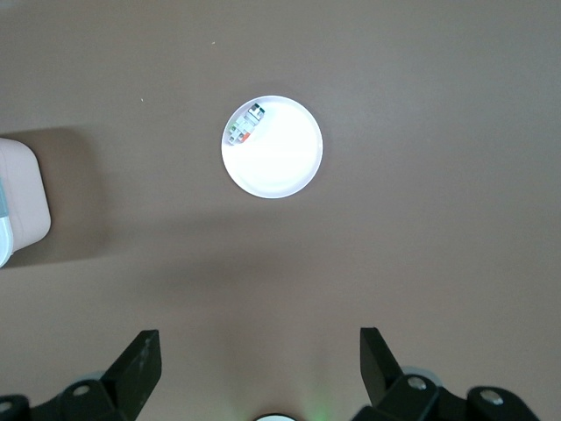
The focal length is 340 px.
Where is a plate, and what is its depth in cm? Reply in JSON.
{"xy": [275, 161], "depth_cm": 63.7}
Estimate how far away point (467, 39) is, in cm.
59.9
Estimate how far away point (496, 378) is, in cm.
70.3
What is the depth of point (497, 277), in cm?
66.8
